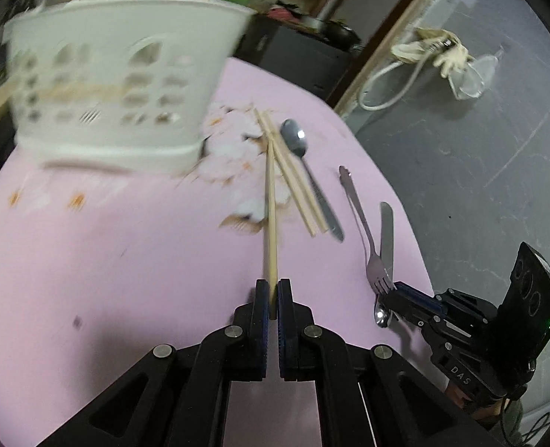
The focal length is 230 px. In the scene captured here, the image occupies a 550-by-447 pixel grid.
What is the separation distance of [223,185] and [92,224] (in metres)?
0.11

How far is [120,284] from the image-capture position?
107 mm

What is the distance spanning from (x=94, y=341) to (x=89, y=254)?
0.05m

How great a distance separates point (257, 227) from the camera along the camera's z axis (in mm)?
178

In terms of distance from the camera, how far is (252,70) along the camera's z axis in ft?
1.34

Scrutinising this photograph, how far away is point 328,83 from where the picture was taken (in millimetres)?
1146

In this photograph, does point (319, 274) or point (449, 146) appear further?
point (449, 146)

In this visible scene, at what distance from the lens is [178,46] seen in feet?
0.29

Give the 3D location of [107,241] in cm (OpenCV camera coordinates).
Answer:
(-10.6, 1.1, 11.7)

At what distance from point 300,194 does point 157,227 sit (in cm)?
14.2

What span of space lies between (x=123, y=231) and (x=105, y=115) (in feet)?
0.26

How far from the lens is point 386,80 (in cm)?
76.9

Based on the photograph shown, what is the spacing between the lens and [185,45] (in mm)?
91

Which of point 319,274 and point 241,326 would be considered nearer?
point 241,326

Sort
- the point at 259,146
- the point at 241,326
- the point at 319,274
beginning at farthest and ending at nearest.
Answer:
1. the point at 259,146
2. the point at 319,274
3. the point at 241,326

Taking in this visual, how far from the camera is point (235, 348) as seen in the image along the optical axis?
0.07 m

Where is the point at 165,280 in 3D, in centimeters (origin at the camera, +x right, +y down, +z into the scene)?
(-6.5, 3.4, 12.2)

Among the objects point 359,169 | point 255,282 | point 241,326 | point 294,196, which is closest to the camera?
point 241,326

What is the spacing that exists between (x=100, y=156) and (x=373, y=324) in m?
0.26

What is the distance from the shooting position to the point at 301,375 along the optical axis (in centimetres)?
6.7

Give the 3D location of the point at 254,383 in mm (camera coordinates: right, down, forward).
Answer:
(-12, 93, 108)

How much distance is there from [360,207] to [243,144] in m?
0.16

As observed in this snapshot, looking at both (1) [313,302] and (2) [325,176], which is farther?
(2) [325,176]
